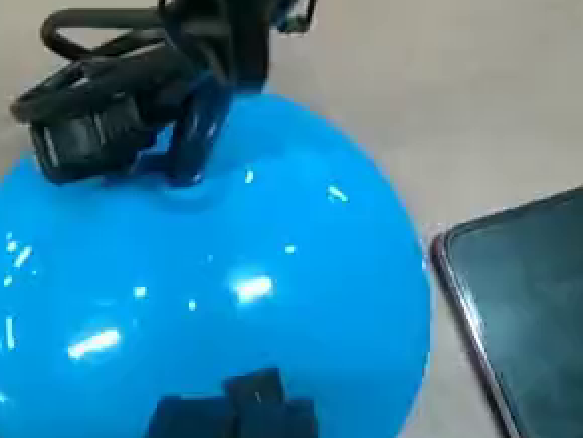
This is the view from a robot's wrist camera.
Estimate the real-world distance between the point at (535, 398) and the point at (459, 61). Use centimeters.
12.2 cm
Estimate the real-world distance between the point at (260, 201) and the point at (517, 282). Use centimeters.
9.0 cm
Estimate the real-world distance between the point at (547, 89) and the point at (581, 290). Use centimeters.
7.8 cm
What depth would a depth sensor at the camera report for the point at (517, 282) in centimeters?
25.8 cm
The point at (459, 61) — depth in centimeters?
28.5 cm
